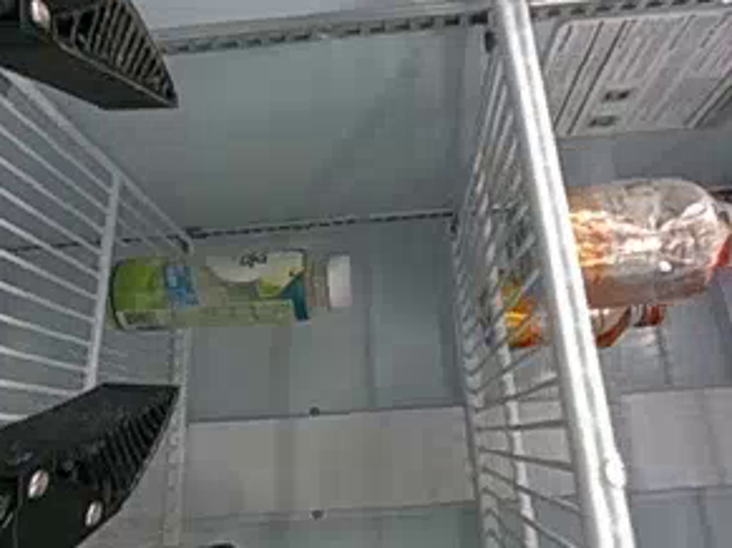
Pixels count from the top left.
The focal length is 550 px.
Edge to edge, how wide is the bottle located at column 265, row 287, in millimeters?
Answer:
50 mm.
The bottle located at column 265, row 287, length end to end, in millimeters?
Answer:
170 mm.
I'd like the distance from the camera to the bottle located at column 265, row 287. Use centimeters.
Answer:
38.9 cm.
